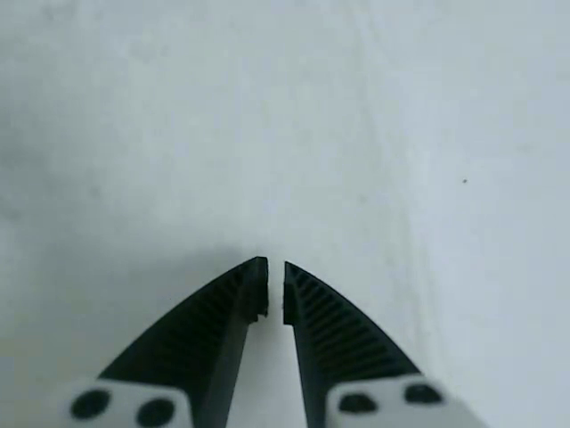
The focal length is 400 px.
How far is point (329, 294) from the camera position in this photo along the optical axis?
0.12 metres

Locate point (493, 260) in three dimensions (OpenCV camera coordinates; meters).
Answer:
(0.071, 0.016, 0.143)

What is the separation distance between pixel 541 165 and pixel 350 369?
4.33 inches

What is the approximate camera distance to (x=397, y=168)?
0.14 meters

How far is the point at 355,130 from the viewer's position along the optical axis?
0.14 meters

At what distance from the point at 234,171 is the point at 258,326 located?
0.179 feet

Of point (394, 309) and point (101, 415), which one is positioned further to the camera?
point (394, 309)

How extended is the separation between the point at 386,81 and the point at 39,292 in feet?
0.46

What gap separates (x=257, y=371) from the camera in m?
0.14

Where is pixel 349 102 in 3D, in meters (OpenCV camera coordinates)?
(0.020, -0.040, 0.145)

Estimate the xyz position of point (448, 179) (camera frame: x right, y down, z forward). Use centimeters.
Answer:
(5.5, -1.2, 14.4)

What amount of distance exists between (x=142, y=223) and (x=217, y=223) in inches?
1.02

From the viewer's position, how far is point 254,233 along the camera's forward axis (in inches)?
5.54

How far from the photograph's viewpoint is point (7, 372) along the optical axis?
13.2 centimetres

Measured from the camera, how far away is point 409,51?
14.4 cm

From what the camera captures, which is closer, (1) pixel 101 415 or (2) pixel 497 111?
(1) pixel 101 415

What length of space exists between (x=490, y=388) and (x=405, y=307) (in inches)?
1.56

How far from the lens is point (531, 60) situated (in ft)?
0.49

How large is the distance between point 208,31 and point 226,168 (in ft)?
0.17

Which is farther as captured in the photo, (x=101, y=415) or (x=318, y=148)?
(x=318, y=148)

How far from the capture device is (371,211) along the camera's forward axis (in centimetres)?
14.2
